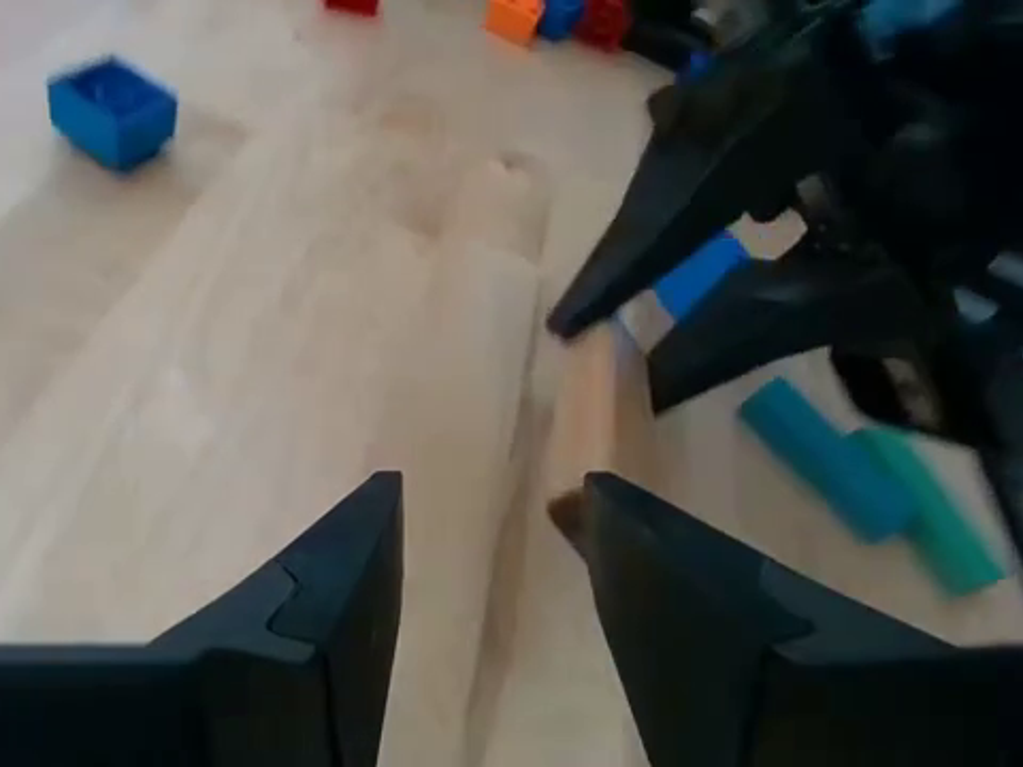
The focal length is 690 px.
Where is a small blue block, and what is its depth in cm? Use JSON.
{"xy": [111, 109], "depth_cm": 25.2}
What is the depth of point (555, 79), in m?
0.43
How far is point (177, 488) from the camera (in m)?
0.19
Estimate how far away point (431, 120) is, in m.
0.36
